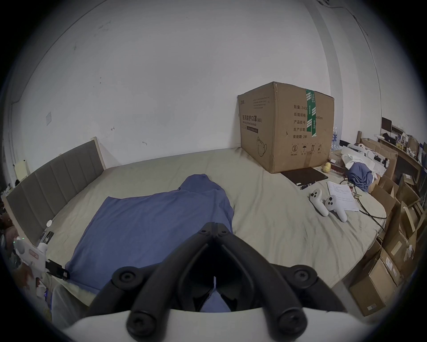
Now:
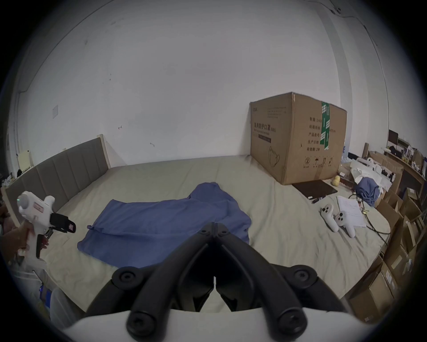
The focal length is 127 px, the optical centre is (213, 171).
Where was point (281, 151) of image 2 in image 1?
[267, 140]
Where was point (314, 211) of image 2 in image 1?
[302, 197]
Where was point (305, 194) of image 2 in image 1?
[293, 181]
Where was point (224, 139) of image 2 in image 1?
[214, 133]
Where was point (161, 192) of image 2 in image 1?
[153, 187]
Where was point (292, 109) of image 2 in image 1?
[275, 98]
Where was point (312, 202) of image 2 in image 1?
[301, 188]
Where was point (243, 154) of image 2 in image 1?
[234, 146]
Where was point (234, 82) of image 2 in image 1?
[221, 77]
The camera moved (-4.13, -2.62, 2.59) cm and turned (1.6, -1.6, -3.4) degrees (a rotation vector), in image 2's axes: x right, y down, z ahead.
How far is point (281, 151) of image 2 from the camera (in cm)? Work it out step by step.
Same point in image 1: (267, 140)
Lens distortion: too large to triangulate
Depth by eye ≈ 63.9 cm
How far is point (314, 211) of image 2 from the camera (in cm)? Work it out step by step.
Same point in image 1: (302, 197)
Lens distortion: too large to triangulate
Depth by eye ≈ 41.3 cm
